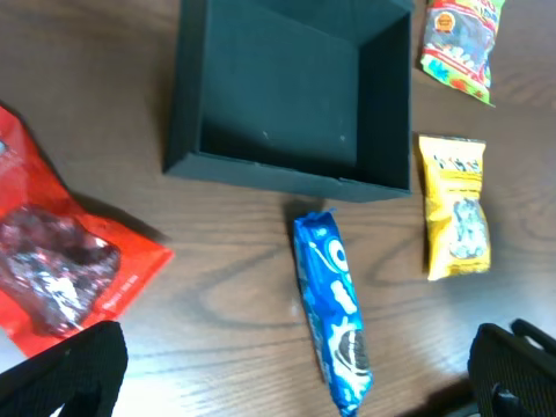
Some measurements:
(1) Find the depth of the blue Oreo pack at (x=334, y=307). [inches]
Solution: 13.0 inches.
(2) Next: the surface at (x=297, y=313) or the red snack packet at (x=21, y=250), which is closer to the camera?
Solution: The red snack packet at (x=21, y=250).
(3) Is the surface at (x=433, y=37) less than 38 inches away from where the picture was taken?
Solution: Yes.
(4) Check whether the distance from the camera to the surface at (x=163, y=293) is below 20 inches.
Solution: Yes.
(5) Let me know the depth of the surface at (x=53, y=191). [inches]
Solution: 9.9 inches.
(6) Which is farther out, the surface at (x=36, y=175) or the surface at (x=102, y=170)?
Solution: The surface at (x=102, y=170).
